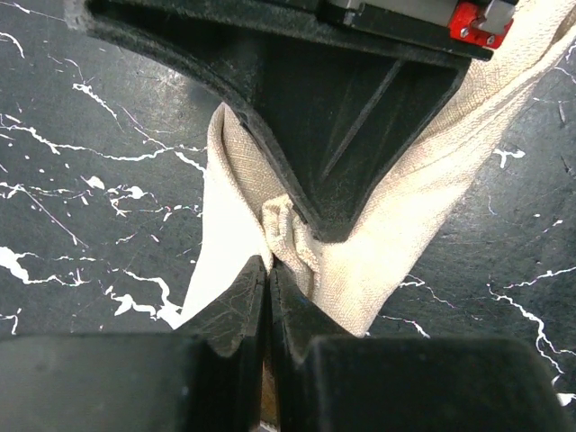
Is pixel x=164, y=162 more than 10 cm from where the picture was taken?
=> Yes
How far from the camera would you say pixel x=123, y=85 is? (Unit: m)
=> 0.180 m
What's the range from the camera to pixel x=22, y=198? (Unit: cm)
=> 19.4 cm
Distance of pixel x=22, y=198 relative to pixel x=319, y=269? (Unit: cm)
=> 15.7 cm
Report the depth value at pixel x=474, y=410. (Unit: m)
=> 0.030 m
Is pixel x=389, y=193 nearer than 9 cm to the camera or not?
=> No
